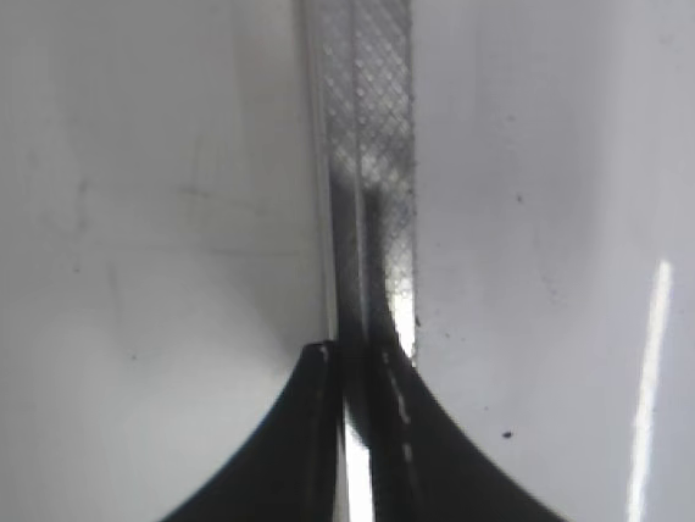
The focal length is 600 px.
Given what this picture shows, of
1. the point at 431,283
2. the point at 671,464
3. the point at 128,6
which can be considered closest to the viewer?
the point at 128,6

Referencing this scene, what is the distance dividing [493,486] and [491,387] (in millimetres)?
48

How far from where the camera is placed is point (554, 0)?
0.104m

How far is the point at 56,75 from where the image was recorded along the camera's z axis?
0.311 ft

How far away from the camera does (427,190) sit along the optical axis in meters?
0.105

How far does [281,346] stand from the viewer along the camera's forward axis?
0.377 ft

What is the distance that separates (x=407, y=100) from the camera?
0.099 m

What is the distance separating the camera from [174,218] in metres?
0.103

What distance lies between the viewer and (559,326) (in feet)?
0.389

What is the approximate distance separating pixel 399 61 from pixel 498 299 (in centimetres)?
4.8

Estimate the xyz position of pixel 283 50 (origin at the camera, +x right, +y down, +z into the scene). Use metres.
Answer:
(-0.010, -0.034, 0.095)

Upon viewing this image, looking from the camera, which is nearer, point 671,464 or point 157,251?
point 157,251

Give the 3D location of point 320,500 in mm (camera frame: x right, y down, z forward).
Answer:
(-3, 28, 72)

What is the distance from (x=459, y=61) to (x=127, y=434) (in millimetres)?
96

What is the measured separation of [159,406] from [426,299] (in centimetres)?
5.7

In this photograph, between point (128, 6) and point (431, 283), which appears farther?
point (431, 283)

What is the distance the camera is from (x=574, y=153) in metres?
0.107

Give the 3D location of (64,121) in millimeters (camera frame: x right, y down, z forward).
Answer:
(-47, -23, 97)

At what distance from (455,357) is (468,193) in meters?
0.033

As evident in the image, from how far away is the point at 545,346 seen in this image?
4.72 inches

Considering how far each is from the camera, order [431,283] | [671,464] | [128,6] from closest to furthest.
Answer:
[128,6] → [431,283] → [671,464]

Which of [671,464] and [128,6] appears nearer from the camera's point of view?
[128,6]

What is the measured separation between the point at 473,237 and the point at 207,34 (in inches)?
2.25
